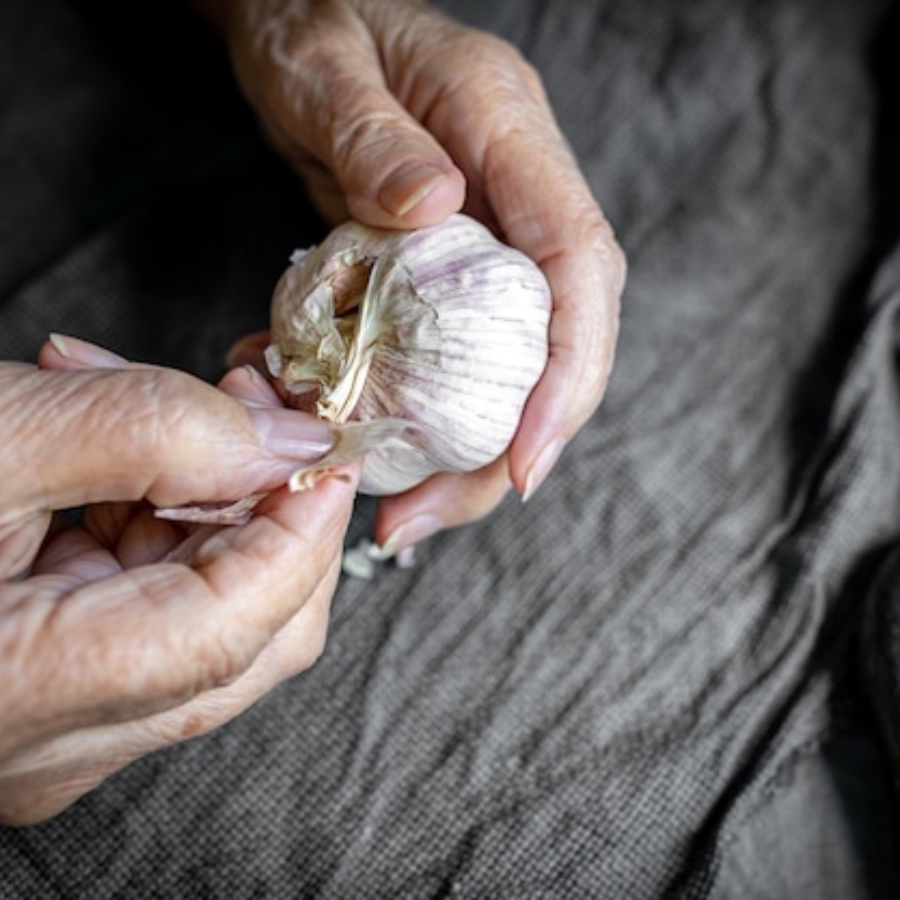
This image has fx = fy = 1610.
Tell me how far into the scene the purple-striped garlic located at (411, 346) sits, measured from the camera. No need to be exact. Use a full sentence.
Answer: The purple-striped garlic located at (411, 346) appears at a camera distance of 32 cm.
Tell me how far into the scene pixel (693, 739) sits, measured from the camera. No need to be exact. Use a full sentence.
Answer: Pixel (693, 739) appears at a camera distance of 37 cm.
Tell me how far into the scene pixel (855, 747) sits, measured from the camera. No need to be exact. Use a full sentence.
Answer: Pixel (855, 747) appears at a camera distance of 38 cm.
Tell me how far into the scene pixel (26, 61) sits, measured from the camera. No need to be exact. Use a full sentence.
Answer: Pixel (26, 61) appears at a camera distance of 46 cm.
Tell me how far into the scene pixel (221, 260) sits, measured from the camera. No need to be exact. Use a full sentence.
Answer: Pixel (221, 260) appears at a camera distance of 42 cm.
